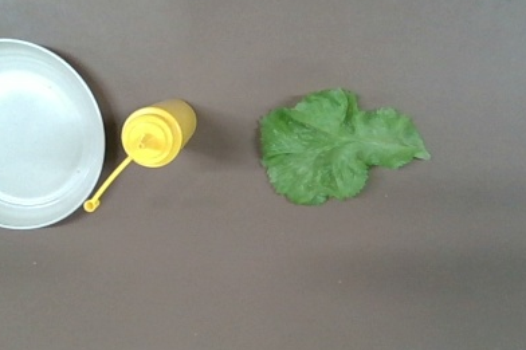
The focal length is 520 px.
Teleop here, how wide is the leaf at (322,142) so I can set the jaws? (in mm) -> Around 147 mm, I'd say.
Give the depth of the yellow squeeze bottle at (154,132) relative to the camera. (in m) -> Roughly 0.395 m.
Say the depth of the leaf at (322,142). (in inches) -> It's 20.7 in away.
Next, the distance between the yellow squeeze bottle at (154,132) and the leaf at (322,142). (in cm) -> About 20.2 cm.
